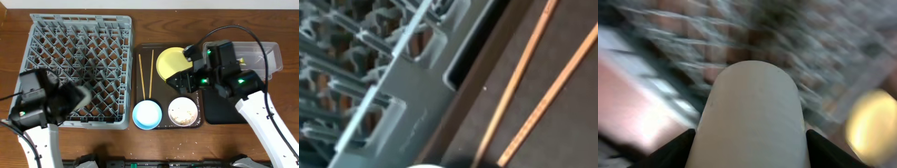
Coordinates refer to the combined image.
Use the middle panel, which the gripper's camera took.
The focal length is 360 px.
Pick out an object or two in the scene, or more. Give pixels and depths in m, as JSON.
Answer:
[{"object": "chopsticks", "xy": [584, 50], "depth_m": 0.321}]

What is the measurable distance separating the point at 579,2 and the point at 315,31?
33.7cm

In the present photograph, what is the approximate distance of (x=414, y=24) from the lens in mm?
300

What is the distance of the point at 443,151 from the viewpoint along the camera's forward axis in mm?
360

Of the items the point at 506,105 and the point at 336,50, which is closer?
the point at 506,105

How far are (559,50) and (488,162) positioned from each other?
0.122 m

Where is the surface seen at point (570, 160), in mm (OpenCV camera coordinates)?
(103, 65, 301)

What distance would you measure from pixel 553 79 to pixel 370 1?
0.842 ft

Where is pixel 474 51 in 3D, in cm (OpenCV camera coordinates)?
(2.6, -3.1, 36.6)

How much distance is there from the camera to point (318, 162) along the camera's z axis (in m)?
0.402

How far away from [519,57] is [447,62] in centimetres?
7.0

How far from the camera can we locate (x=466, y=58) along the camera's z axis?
1.183 ft

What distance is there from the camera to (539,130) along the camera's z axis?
0.322 meters

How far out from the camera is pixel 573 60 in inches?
12.70

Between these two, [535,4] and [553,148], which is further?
[535,4]

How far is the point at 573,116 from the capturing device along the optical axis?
0.311 m

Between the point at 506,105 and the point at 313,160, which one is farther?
the point at 313,160

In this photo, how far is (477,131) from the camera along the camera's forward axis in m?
0.350
